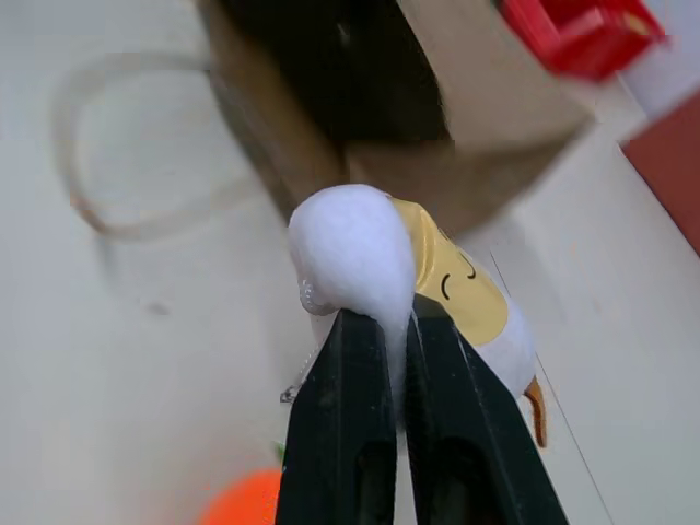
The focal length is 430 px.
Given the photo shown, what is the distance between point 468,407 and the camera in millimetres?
63

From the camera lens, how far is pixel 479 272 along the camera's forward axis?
12.9 centimetres

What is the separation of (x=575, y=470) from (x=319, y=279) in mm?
297

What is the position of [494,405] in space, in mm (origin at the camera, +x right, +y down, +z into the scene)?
(23, 22, 64)

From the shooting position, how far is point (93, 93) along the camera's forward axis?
25.6cm

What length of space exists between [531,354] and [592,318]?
28.6cm

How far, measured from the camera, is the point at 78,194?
225mm

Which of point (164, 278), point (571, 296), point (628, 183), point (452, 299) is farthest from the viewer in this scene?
point (628, 183)

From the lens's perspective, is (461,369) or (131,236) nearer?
(461,369)

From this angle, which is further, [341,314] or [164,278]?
[164,278]

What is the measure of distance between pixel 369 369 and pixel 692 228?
0.59 metres

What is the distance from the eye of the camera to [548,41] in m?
0.46

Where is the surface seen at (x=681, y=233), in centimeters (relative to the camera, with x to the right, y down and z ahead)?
(40.1, -3.2, 50.3)

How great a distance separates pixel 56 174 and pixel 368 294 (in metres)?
0.22

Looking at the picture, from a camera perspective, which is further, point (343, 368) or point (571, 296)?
point (571, 296)

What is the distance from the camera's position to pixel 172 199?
0.25 m

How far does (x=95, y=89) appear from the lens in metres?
0.26

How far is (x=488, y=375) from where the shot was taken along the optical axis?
0.226 ft

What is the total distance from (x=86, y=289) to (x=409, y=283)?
0.18m

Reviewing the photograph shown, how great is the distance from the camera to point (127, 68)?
10.87 inches

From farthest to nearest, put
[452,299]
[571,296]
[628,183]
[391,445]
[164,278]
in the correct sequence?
[628,183]
[571,296]
[164,278]
[452,299]
[391,445]

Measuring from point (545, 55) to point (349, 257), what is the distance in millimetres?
494

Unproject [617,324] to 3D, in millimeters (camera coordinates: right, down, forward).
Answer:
(240, 56, 373)
